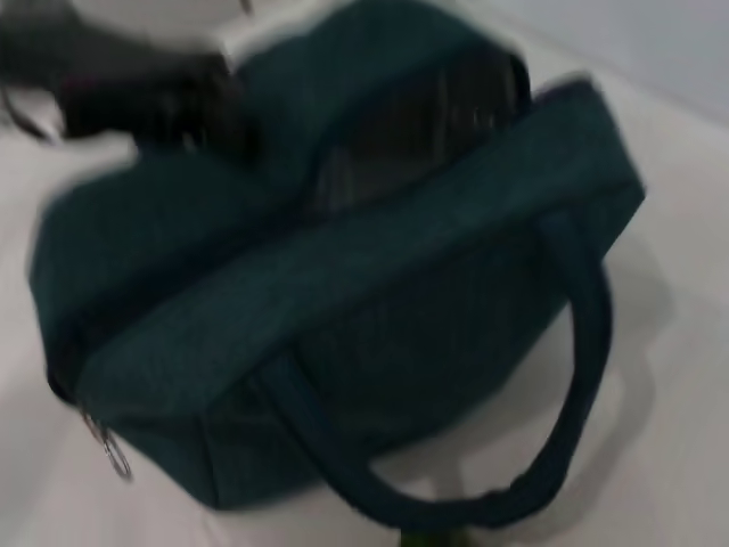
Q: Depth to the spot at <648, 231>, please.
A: 0.497 meters
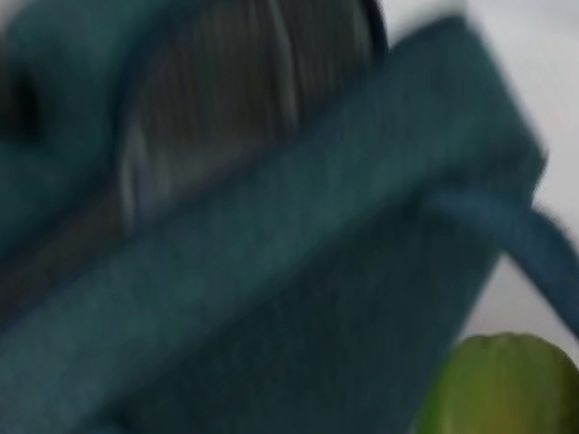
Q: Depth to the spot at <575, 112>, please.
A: 0.532 meters
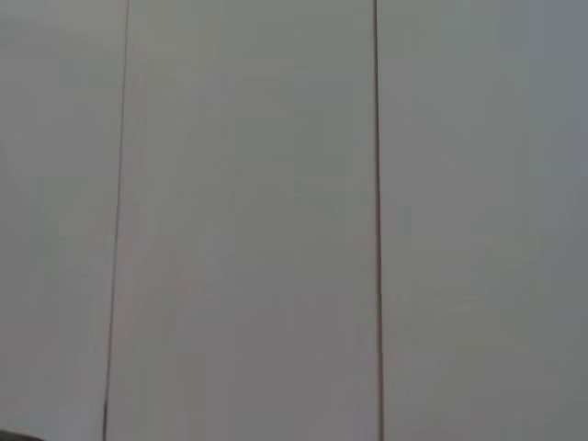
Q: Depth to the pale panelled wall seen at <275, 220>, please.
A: 0.512 meters
